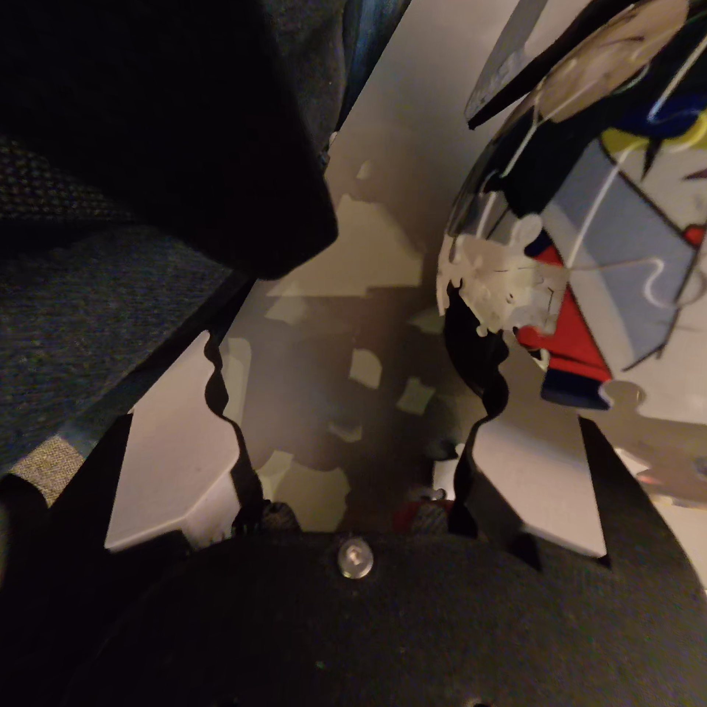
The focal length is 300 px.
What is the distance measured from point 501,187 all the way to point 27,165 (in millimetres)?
83

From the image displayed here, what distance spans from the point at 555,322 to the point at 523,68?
6.8cm

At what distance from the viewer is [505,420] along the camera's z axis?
8.1 centimetres

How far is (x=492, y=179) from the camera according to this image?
7.0cm

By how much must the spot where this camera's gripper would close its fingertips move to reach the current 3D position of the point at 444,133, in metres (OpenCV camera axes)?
(0.055, -0.119, 0.028)

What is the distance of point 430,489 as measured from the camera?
0.452 ft

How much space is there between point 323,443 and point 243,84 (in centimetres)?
13.0

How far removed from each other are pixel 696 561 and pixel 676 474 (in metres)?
0.14

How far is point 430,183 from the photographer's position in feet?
0.57

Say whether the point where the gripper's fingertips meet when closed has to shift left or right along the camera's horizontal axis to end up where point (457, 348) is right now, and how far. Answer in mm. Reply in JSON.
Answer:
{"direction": "right", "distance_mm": 45}

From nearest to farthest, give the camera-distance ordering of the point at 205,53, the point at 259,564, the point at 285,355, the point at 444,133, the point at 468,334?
the point at 205,53 < the point at 259,564 < the point at 468,334 < the point at 285,355 < the point at 444,133

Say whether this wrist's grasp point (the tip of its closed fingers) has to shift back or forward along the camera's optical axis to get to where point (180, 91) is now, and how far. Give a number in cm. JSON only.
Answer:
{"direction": "back", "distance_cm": 11.2}

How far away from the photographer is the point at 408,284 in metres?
0.16

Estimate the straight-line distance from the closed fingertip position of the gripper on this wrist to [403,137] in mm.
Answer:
122

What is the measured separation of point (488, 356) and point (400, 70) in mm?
197

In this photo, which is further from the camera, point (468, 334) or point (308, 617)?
point (468, 334)

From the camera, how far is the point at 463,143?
18.0 centimetres

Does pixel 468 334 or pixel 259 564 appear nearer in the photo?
pixel 259 564

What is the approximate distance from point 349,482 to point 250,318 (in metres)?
0.09

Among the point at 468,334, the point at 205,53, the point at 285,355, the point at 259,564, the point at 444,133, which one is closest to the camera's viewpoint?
the point at 205,53

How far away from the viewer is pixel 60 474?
77.0cm

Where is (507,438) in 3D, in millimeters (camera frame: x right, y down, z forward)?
(40, 22, 76)

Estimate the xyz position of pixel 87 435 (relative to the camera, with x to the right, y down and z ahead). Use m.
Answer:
(-0.153, 0.047, 0.170)

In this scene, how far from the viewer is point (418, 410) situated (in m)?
0.14

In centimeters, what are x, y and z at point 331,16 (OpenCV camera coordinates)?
(-0.8, -11.4, 10.0)

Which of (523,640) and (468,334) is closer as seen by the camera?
(523,640)

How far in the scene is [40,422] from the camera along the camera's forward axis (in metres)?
0.07
